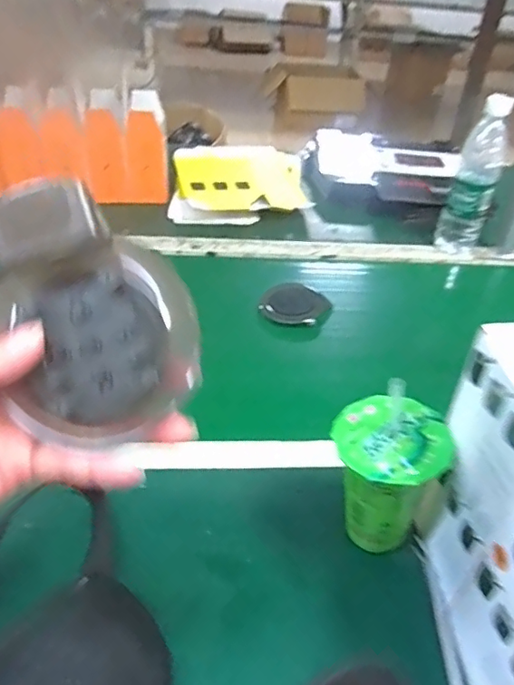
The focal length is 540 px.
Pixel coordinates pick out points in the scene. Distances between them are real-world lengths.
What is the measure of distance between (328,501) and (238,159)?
2.382ft

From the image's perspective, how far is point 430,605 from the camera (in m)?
0.403

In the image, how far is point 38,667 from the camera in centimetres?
30.3

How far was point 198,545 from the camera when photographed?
17.70 inches

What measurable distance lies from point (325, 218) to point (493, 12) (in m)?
1.840

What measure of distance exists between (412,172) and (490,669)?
871mm

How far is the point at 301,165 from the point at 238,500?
0.753m

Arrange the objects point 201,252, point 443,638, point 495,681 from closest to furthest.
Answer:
point 495,681
point 443,638
point 201,252

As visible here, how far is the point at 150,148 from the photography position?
89.5 centimetres

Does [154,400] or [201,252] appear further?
[201,252]

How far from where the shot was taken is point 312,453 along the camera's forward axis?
538 millimetres

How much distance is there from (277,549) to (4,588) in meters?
0.225

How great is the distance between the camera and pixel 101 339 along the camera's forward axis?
22.9 centimetres

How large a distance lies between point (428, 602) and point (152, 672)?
22.2 cm

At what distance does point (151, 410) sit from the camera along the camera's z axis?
0.228m

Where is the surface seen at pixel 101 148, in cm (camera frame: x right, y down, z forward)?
(-23.1, -28.4, 87.2)

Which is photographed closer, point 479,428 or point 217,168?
point 479,428

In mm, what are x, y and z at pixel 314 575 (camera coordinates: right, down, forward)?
(49, 199, 431)

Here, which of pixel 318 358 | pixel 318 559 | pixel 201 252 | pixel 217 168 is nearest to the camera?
pixel 318 559

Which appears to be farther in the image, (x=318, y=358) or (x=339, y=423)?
(x=318, y=358)

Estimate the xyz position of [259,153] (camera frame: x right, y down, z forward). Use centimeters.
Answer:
(0.8, -34.4, 107.1)

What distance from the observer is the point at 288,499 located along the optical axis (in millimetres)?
490

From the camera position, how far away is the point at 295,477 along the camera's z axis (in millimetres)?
509
